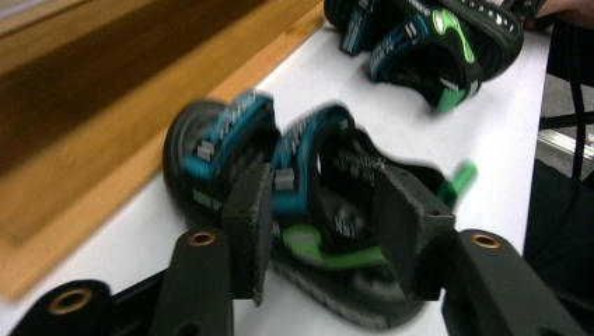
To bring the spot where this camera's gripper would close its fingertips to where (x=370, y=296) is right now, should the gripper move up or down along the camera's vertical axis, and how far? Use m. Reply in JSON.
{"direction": "down", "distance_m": 0.060}

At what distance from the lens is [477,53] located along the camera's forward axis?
27.7 cm

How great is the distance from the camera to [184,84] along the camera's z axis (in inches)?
10.37

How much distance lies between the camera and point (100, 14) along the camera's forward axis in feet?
1.001

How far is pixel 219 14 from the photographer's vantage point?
0.328 m

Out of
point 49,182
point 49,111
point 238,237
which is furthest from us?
point 49,111

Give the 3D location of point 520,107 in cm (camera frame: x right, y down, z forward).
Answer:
(22.6, -6.2, 30.6)

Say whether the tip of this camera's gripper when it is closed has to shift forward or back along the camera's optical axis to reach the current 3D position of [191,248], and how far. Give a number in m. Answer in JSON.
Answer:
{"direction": "back", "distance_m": 0.047}

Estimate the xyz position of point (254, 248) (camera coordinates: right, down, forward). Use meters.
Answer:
(-0.010, 0.019, 0.073)

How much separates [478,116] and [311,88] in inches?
6.40

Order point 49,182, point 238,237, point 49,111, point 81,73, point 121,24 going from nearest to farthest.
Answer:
1. point 238,237
2. point 49,182
3. point 49,111
4. point 81,73
5. point 121,24

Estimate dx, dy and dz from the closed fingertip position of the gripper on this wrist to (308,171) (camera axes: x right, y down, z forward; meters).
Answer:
(-0.004, -0.006, 0.038)

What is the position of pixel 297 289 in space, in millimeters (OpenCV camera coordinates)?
(0, 74, 187)

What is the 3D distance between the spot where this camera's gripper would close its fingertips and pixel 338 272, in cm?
7.0

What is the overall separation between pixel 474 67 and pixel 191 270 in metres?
0.277

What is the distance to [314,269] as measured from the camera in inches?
6.53

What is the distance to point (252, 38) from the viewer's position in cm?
31.2

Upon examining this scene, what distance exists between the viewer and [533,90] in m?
0.324

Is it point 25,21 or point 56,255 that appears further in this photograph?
point 25,21

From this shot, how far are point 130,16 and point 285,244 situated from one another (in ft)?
0.969

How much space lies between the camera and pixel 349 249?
0.156m

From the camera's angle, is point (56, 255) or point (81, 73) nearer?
point (56, 255)

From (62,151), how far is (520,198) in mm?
348

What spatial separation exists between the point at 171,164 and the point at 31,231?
90 millimetres

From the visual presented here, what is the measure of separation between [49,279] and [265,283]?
0.122 metres

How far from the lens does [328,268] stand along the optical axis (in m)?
0.163

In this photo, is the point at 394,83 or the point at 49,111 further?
the point at 394,83
